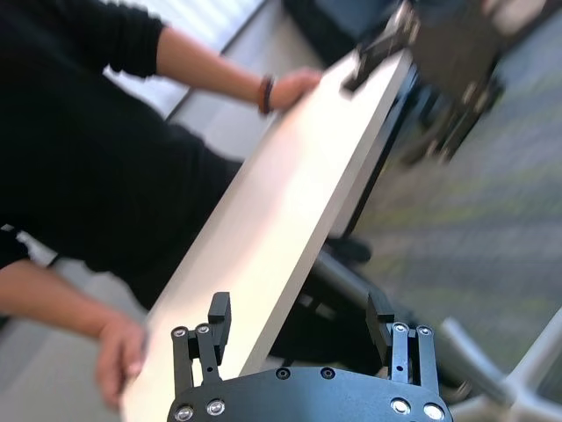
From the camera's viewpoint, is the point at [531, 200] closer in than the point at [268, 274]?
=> no
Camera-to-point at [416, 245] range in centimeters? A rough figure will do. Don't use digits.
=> one hundred thirty centimetres
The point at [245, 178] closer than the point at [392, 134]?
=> yes
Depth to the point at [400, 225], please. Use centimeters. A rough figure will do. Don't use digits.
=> one hundred forty-five centimetres
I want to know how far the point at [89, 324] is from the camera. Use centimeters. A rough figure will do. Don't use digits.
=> forty-nine centimetres
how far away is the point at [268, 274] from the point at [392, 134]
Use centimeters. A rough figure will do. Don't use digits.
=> one hundred seventy-nine centimetres
